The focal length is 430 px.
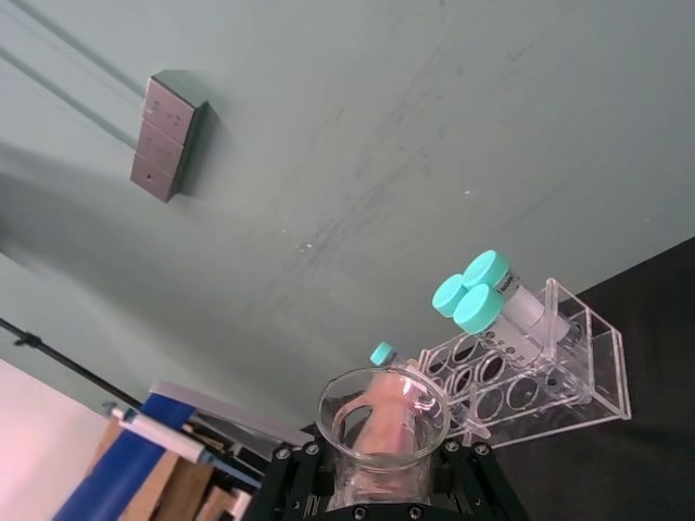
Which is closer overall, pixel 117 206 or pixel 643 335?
pixel 643 335

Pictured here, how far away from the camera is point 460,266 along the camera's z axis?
0.794 meters

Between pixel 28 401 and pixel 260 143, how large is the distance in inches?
84.69

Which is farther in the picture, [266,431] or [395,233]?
[395,233]

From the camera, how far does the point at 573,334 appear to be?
11.78 inches

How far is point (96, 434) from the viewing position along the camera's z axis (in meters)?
2.194

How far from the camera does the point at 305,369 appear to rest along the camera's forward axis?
1.244 metres

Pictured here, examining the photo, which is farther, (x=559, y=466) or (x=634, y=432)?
(x=559, y=466)

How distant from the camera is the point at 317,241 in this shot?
0.881m

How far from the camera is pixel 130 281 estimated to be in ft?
4.107

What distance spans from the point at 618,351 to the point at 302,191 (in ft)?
1.974

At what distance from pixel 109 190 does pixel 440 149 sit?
0.785 m

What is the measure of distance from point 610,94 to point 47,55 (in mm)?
944

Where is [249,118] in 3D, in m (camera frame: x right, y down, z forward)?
(-0.169, -0.247, 0.738)

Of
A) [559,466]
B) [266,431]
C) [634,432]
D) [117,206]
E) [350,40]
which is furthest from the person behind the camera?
[117,206]

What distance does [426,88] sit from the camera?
0.603m

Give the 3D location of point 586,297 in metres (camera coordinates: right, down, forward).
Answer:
(0.212, 0.032, 0.375)

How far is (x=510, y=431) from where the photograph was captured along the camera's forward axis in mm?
352

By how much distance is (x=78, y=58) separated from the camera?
0.771 m

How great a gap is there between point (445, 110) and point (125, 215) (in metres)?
0.816

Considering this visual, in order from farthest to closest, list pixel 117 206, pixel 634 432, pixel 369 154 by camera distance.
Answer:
1. pixel 117 206
2. pixel 369 154
3. pixel 634 432

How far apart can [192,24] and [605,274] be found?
0.773 meters

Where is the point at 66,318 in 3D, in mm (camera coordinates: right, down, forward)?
(-1054, 215, 1595)
